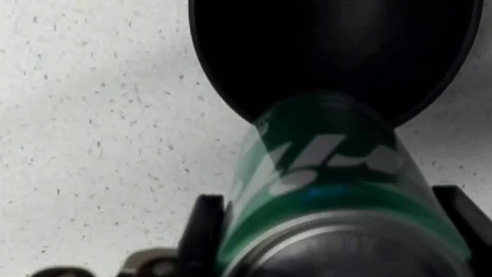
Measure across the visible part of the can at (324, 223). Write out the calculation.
Actual size ~ 4.9 cm
Endpoints: (225, 223), (451, 223)
Size in the image = 451 - 225 = 226 px
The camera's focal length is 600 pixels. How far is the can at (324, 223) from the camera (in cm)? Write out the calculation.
Distance from the camera = focal length * actual size / size in the image = 600 * 4.9 / 226 = 13.0 cm
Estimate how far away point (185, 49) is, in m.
0.32
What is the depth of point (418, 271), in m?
0.13
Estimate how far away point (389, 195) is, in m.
0.13
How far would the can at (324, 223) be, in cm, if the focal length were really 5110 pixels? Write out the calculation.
Distance from the camera = focal length * actual size / size in the image = 5110 * 4.9 / 226 = 110.8 cm
